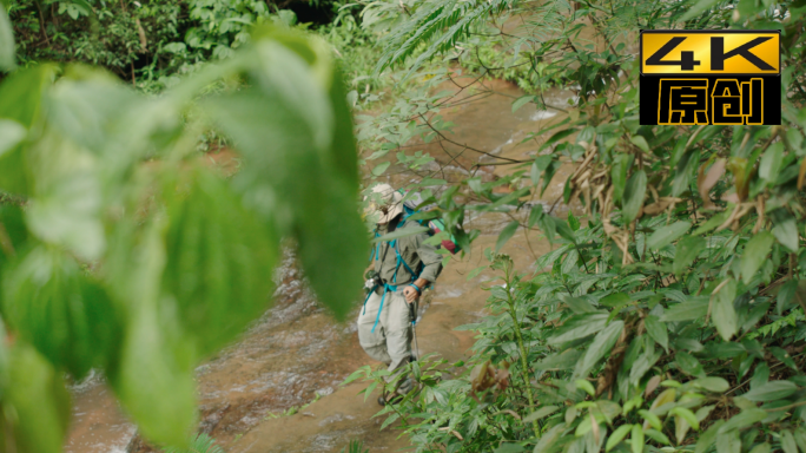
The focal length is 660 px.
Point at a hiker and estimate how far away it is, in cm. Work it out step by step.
Location: (394, 286)
Edge pixels: (384, 404), (401, 194)
Span in pixels = √((401 - 384)² + (404 - 194)²) = 211 px
Real span ≈ 158.6 cm
Depth = focal length × real span / span in pixels = 660 × 158.6 / 211 = 496.1 cm
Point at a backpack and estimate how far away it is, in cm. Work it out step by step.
Location: (431, 223)
Edge pixels: (398, 189), (456, 251)
Span in pixels = √((456 - 398)² + (251 - 189)²) = 85 px
Real span ≈ 49.3 cm
Depth = focal length × real span / span in pixels = 660 × 49.3 / 85 = 382.8 cm
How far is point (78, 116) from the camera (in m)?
1.15
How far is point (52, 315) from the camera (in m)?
1.16
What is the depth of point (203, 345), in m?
1.14
